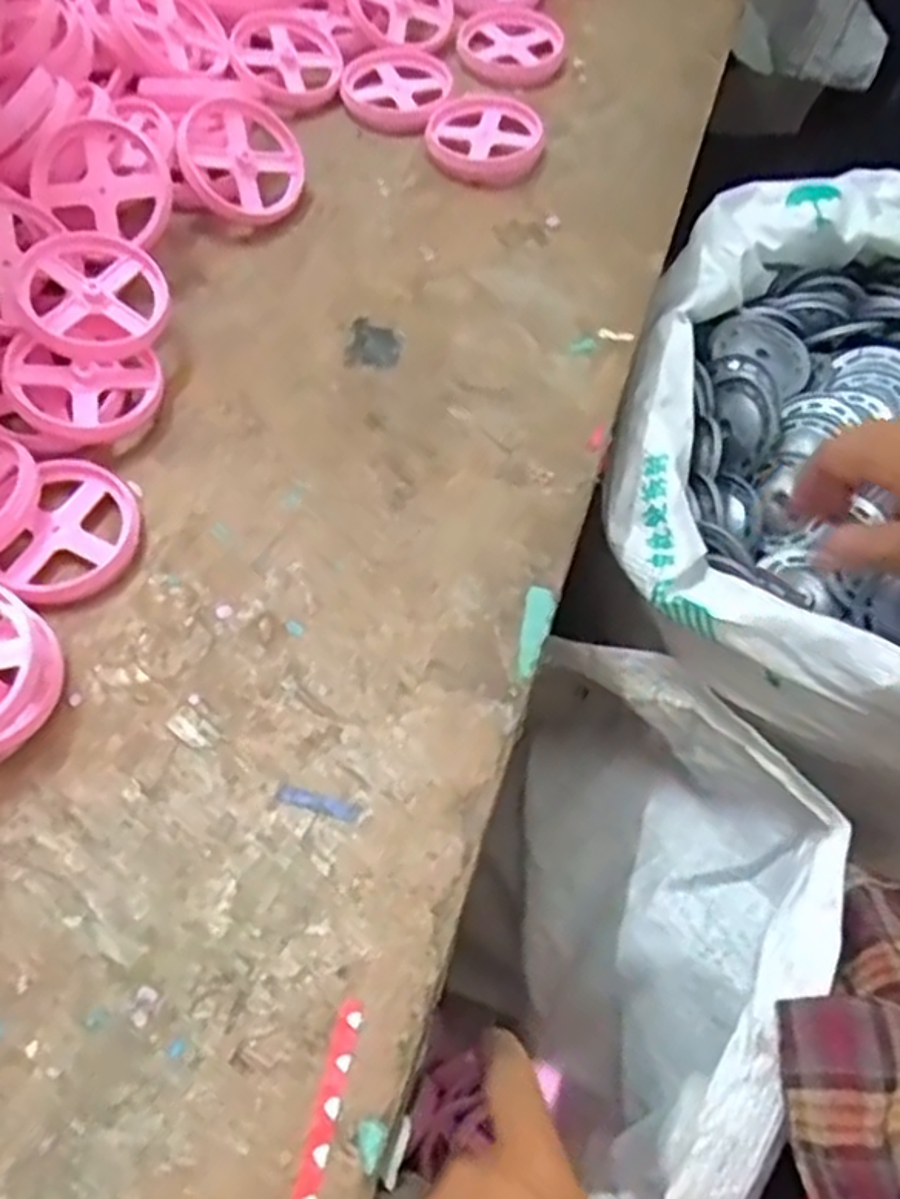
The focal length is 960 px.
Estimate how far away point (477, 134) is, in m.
0.527
